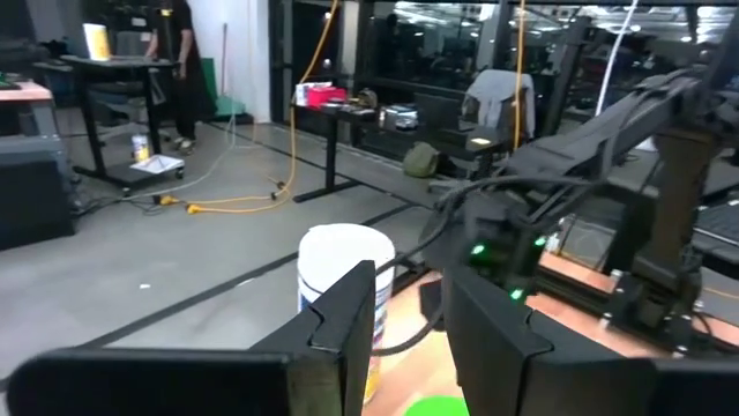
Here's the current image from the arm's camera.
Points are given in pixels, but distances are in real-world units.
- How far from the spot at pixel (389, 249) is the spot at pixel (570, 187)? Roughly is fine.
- 20 cm
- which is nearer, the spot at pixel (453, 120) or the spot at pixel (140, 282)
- the spot at pixel (140, 282)
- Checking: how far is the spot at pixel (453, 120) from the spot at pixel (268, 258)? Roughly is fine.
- 147 cm
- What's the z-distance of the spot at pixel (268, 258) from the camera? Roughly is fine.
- 240 cm
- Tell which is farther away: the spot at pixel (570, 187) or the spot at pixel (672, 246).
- the spot at pixel (672, 246)
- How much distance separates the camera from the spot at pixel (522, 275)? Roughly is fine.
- 35 cm
